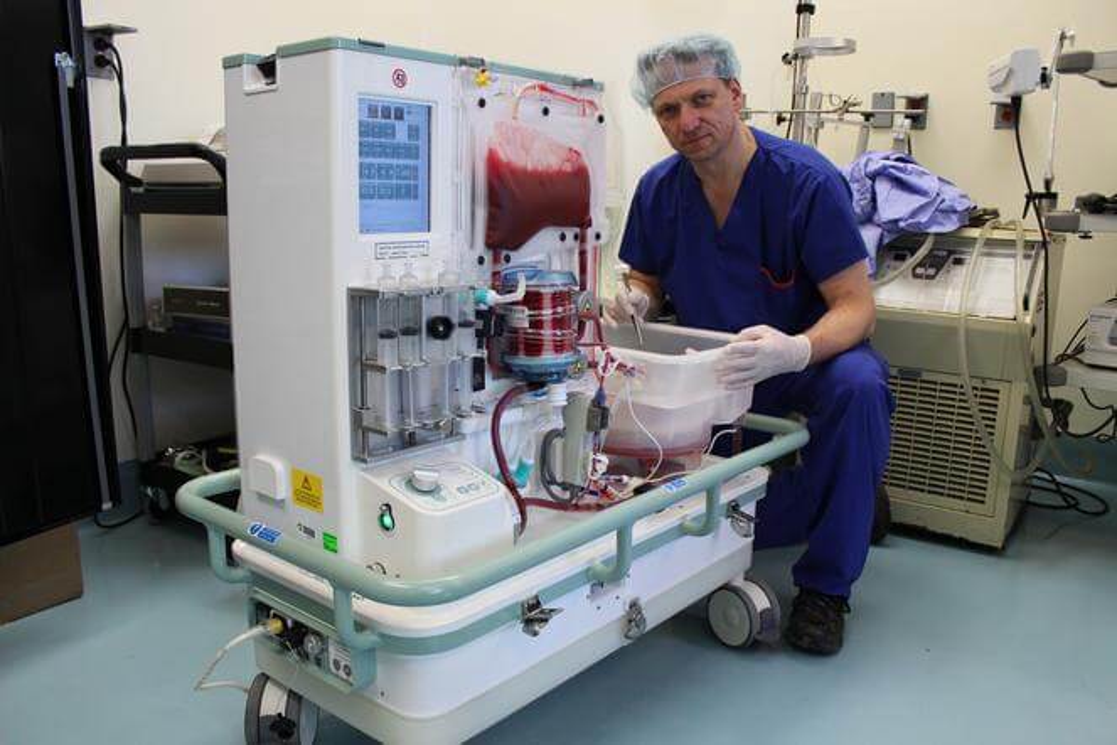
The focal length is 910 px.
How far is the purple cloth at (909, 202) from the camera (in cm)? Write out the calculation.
Opposite edges: (867, 254), (976, 204)
Real size ≈ 31.7 cm
Size in pixels = sqrt((976 - 867)^2 + (254 - 204)^2) = 120 px
Distance from the camera = focal length * real size / size in pixels = 910 * 31.7 / 120 = 240.4 cm
